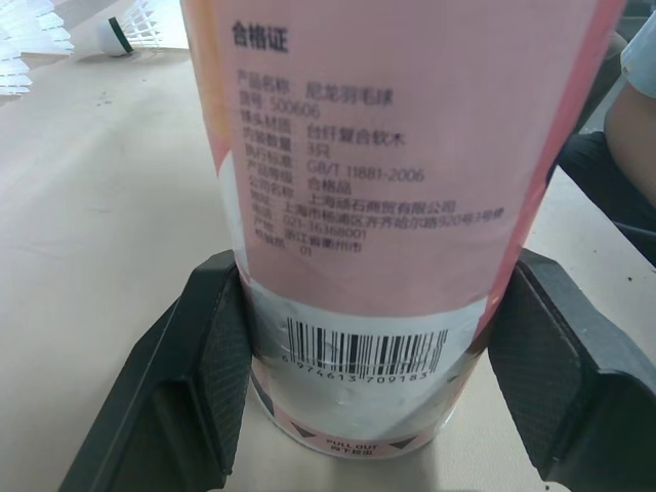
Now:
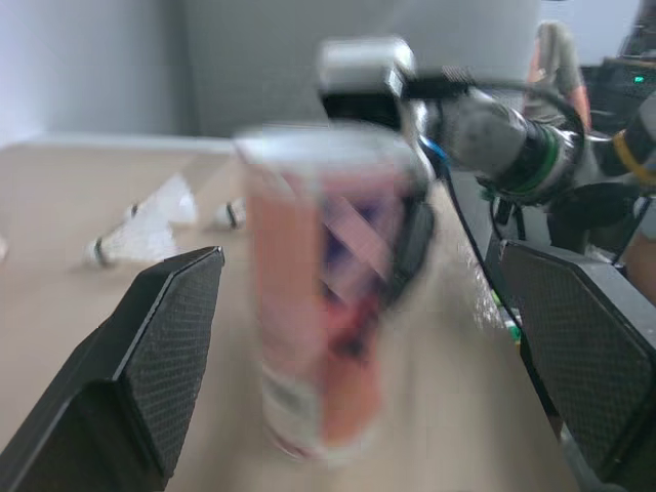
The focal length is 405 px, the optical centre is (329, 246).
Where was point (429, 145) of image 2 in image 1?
out of view
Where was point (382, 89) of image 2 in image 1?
out of view
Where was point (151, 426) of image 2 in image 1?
on the gripper
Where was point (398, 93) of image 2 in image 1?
out of view
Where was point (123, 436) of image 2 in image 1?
on the gripper
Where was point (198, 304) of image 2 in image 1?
on the gripper
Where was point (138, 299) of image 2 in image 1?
on the gripper
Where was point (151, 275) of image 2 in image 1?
on the gripper
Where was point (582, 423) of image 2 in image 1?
on the gripper
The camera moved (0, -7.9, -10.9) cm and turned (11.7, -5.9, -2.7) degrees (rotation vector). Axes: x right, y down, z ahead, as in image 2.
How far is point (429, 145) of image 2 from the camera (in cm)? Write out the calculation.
Match in image 1: out of view, so can't triangulate
Depth ≈ 26.1 cm
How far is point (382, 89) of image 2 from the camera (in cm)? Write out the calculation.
Match in image 1: out of view, so can't triangulate
Depth ≈ 21.5 cm
